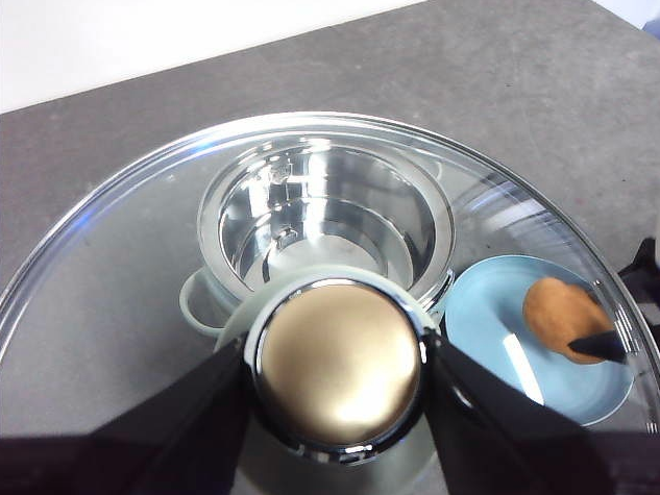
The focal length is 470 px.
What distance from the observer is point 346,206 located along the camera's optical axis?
20.24 inches

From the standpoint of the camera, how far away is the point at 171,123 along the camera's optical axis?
2.361ft

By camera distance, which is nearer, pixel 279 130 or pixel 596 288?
pixel 596 288

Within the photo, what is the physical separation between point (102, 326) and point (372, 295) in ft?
1.591

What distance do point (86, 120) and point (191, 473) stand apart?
76.1cm

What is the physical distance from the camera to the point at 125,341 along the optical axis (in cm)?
50.8

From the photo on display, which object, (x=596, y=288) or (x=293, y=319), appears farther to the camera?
(x=596, y=288)

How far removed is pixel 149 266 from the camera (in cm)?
56.7

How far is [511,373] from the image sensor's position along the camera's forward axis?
491 mm

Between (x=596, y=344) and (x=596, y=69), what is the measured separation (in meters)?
0.630

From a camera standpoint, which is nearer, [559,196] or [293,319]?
[293,319]

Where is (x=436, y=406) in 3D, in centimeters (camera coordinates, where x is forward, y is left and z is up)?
(10.9, -2.4, -3.7)

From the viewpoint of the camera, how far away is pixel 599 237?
612 mm

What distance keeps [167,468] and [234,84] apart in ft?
2.535

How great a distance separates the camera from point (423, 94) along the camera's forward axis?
778 mm

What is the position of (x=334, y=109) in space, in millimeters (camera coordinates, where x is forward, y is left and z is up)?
(746, -7, 217)

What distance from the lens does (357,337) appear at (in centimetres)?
10.6

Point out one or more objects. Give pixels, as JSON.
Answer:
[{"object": "glass lid", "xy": [121, 260]}]
